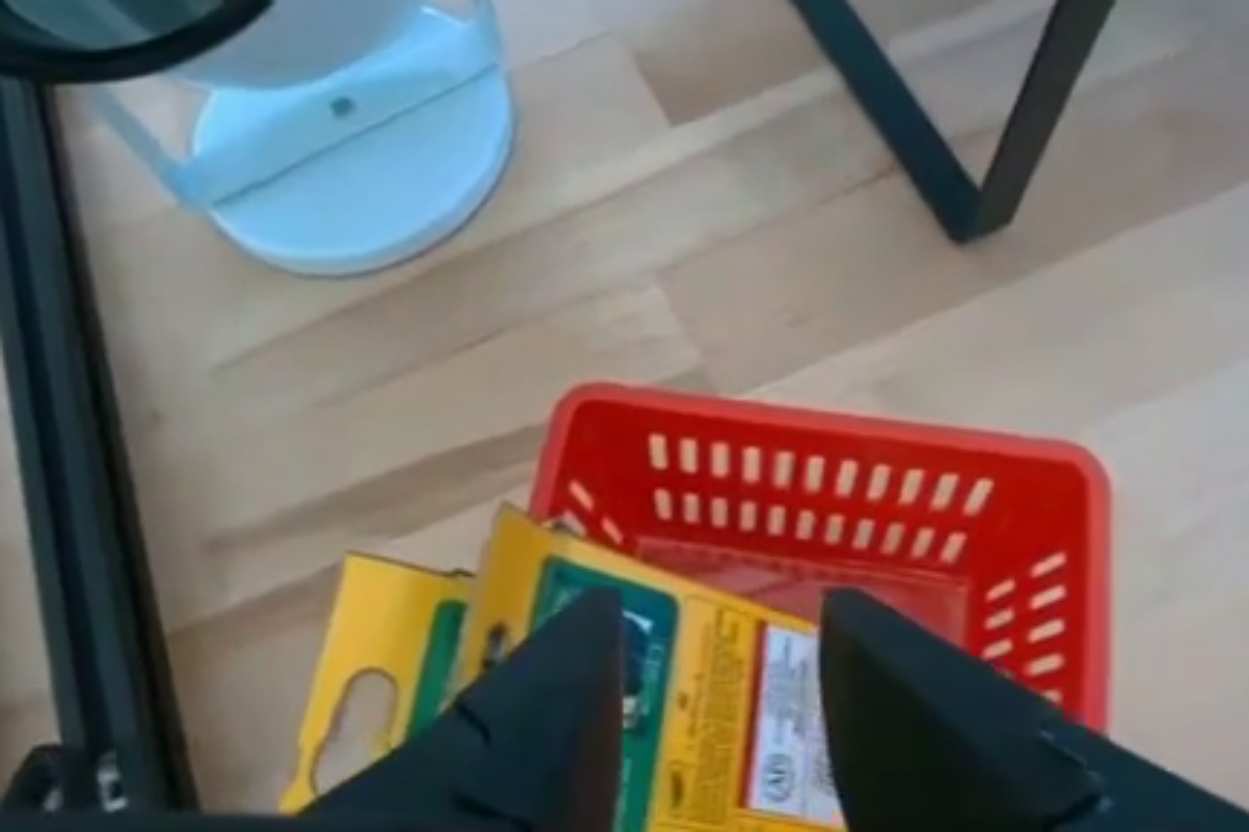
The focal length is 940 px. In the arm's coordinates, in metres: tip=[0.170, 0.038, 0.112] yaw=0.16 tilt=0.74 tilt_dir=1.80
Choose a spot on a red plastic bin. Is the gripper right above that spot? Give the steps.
Red plastic bin: pixel (786, 502)
Spot straight below the gripper: (711, 720)
Error right in the picture ≈ 0.019 m
Error up in the picture ≈ 0.052 m
Picture right, in the arm's axes = (cos(yaw), sin(yaw)) = (cos(0.16), sin(0.16)) = (0.987, 0.159)
Picture up, in the arm's axes = (-sin(yaw), cos(yaw)) = (-0.159, 0.987)
Move = error right × picture right + error up × picture up = 0.019 × (0.987, 0.159) + 0.052 × (-0.159, 0.987) = (0.010, 0.054) m
Goal = tip + move = (0.170, 0.038) + (0.010, 0.054) = (0.180, 0.092) m
Length of the move = √(0.010² + 0.054²) = 0.055 m
Lined up (within 0.02 m)? 0.055 ≥ 0.02, so no
